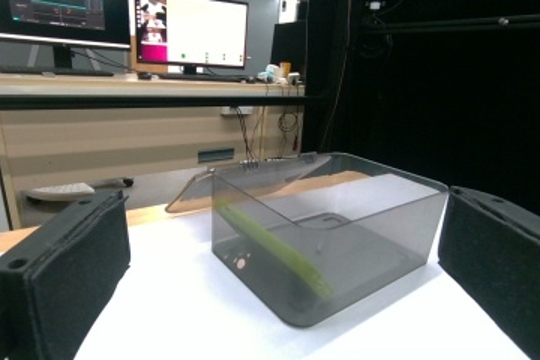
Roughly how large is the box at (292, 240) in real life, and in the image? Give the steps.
Real span ≈ 25.1 cm
Edges: (213, 240), (432, 240)
Span in the image = 432 − 213 = 219 px
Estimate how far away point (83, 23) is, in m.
1.526
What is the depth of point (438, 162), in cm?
139.0
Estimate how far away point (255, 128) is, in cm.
177.9
